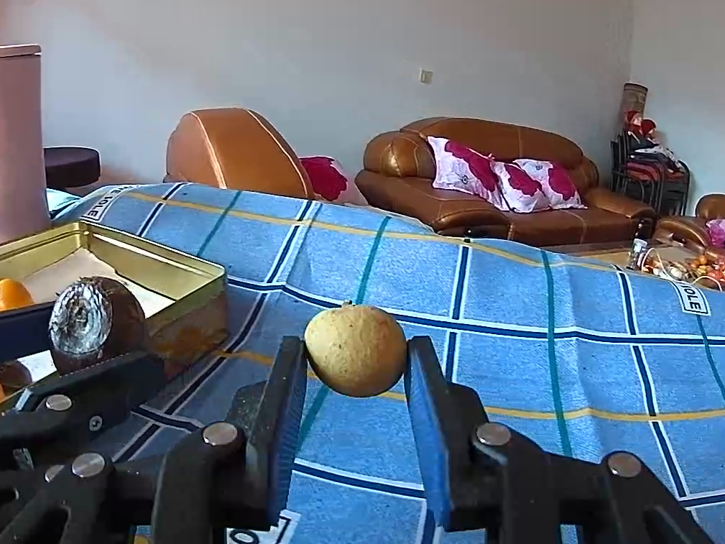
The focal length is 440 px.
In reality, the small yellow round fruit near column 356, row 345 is 2.5 centimetres wide.
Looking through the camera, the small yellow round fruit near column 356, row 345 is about 10.9 centimetres away.
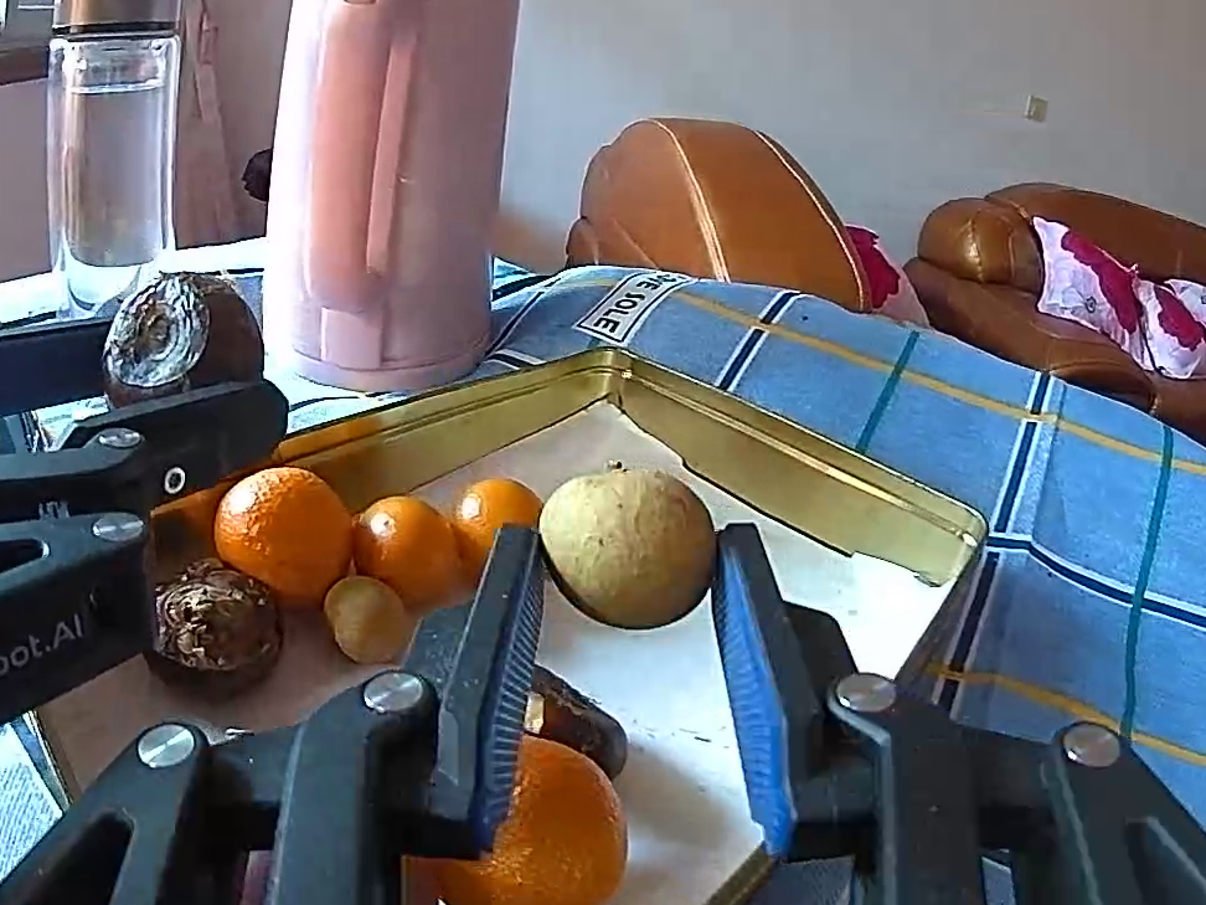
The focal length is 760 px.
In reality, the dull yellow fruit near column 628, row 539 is 2.5 centimetres wide.
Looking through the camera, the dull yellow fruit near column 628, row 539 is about 10.9 centimetres away.
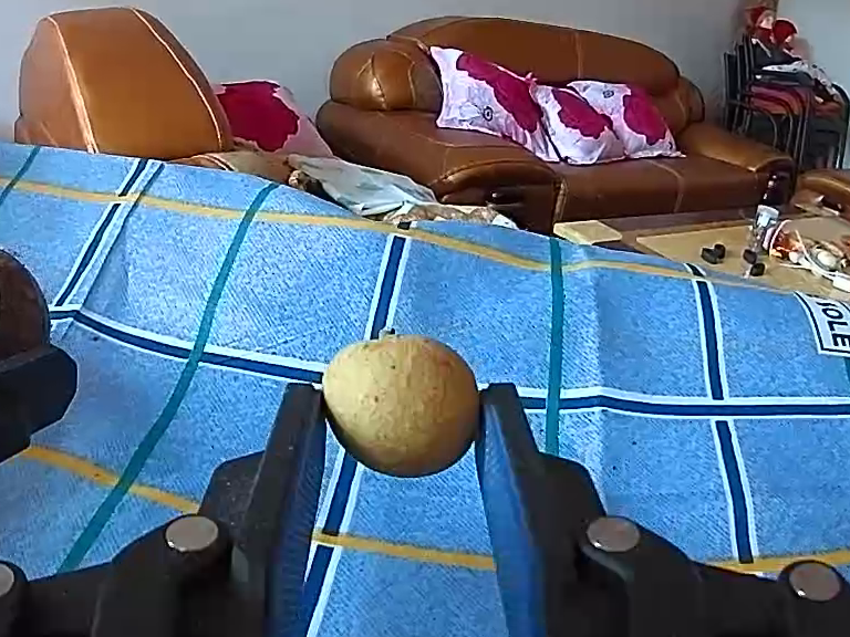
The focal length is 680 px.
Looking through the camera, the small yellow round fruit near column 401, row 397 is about 10.9 centimetres away.
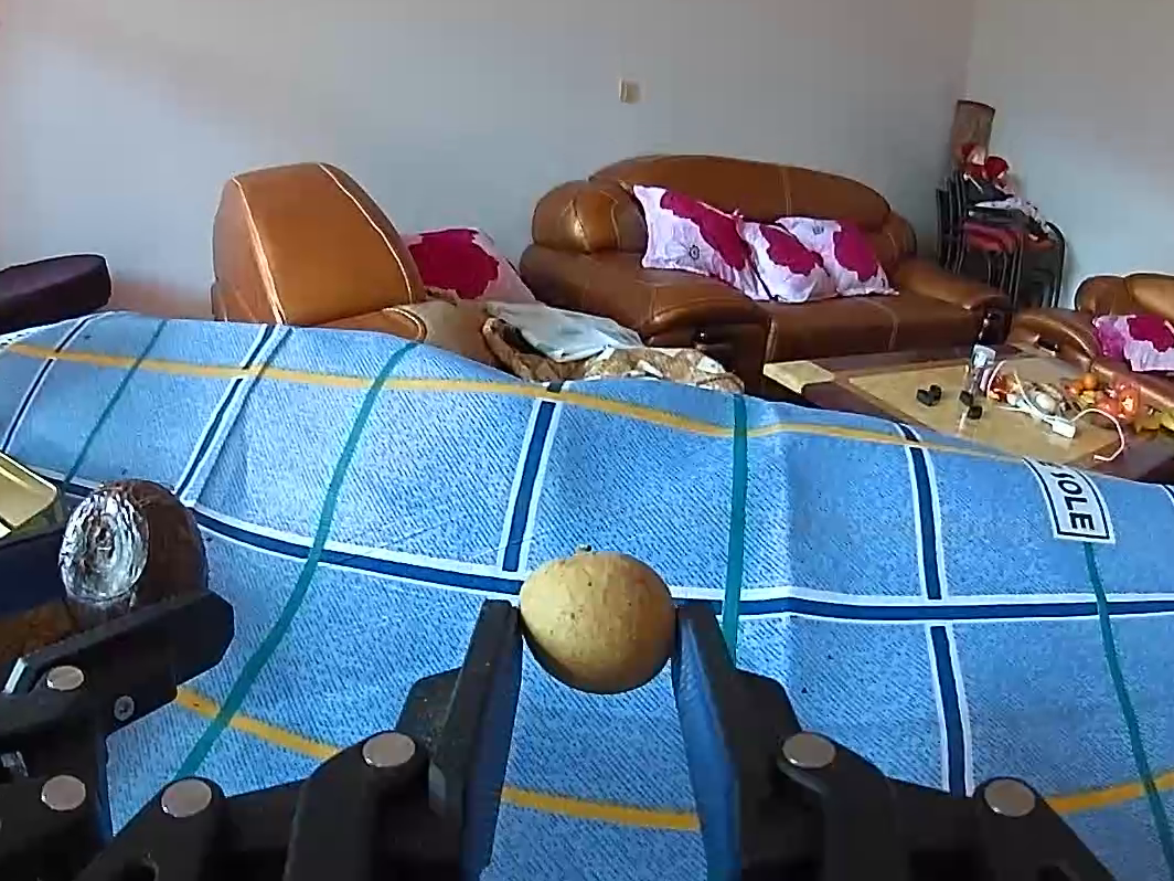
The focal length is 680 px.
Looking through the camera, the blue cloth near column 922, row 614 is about 21.6 centimetres away.
